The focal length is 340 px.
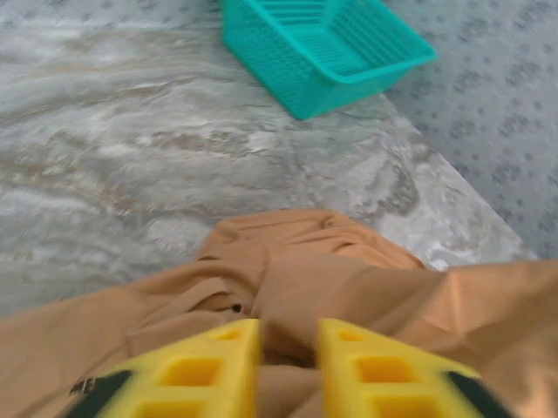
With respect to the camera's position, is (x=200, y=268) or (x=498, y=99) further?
(x=498, y=99)

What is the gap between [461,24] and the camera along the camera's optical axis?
1.982 ft

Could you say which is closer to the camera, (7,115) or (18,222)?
(18,222)

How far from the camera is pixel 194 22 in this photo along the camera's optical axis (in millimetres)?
543

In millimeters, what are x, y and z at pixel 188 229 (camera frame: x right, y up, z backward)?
(-92, -19, -333)

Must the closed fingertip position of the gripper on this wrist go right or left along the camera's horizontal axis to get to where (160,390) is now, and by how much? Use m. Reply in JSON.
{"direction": "left", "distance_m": 0.022}

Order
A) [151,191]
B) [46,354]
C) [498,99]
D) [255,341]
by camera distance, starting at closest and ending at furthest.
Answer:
[255,341] < [46,354] < [151,191] < [498,99]

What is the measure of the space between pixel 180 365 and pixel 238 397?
15 millimetres

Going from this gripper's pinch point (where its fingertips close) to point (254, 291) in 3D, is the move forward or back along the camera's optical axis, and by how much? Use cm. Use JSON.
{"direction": "forward", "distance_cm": 18.6}

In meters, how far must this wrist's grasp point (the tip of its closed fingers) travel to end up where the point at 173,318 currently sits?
0.16

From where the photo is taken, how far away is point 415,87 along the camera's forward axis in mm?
697

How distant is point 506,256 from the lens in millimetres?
532

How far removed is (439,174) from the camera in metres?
0.59

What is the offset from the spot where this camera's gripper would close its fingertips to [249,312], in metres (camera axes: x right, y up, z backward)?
(-0.027, -0.044, -0.169)

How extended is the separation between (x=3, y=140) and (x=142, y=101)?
14.5cm

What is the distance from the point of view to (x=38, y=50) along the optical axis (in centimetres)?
38.2

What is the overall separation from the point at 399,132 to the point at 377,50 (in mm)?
186

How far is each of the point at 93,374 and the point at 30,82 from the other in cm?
31.6

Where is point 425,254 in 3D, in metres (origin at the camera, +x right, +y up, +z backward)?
(0.189, -0.061, -0.456)

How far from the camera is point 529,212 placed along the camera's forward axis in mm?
621

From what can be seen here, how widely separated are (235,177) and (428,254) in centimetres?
27.6

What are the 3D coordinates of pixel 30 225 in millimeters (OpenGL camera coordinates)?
(-206, -13, -276)

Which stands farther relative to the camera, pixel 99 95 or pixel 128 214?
pixel 99 95

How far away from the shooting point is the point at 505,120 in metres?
0.60

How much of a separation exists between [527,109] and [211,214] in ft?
1.85

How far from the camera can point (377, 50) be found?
26.32 inches

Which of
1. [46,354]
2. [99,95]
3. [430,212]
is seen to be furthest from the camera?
[430,212]
